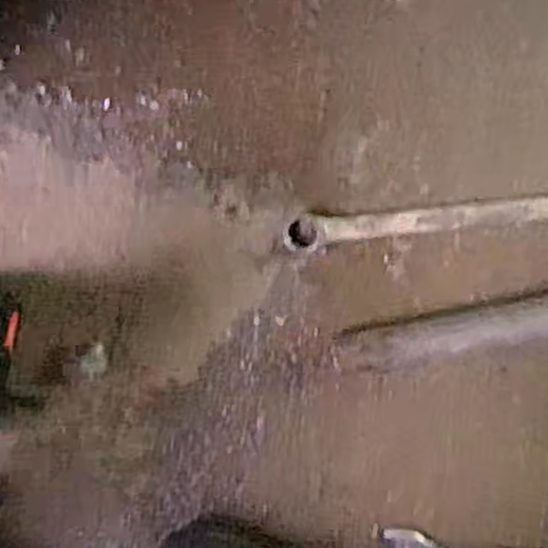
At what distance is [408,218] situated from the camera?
556 mm

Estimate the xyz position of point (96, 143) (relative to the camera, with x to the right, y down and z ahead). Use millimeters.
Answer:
(-132, -98, 563)

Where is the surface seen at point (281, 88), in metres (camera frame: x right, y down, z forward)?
(0.005, -0.135, 0.555)

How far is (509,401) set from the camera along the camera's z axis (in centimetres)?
57.4

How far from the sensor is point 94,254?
570mm

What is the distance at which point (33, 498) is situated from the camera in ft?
1.90

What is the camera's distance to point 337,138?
557 millimetres

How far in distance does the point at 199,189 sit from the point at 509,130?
224mm

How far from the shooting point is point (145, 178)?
56.3 cm

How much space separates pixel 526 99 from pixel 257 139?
0.625ft

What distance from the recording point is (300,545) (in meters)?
0.58

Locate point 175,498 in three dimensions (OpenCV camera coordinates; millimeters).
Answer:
(-75, 169, 586)

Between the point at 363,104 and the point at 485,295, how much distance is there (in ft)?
0.53

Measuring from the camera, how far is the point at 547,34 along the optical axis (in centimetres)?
55.1

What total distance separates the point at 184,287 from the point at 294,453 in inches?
5.78

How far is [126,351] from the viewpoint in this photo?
57.0 centimetres

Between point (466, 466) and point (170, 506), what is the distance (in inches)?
8.62

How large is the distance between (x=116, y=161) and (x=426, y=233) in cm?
23.0
